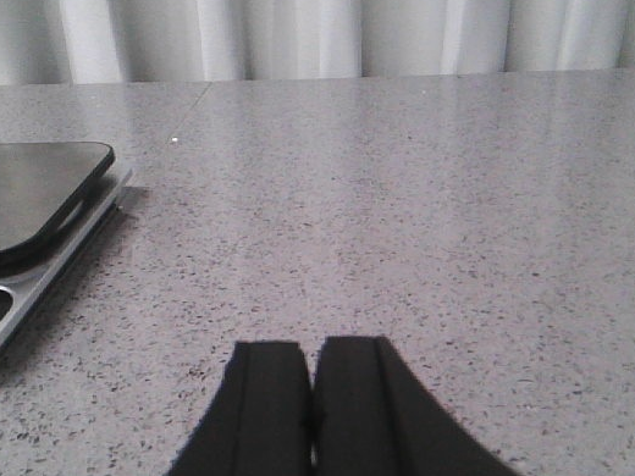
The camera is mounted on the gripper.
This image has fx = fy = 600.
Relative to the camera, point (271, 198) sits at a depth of 39 cm.
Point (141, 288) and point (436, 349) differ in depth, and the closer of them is point (436, 349).
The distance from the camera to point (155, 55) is 70 cm.
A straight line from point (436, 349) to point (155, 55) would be 57 cm long.
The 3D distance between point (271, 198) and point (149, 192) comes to 8 cm.
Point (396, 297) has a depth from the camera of 29 cm.
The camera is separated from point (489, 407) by 22 cm.
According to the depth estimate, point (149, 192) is 40 cm from the camera.
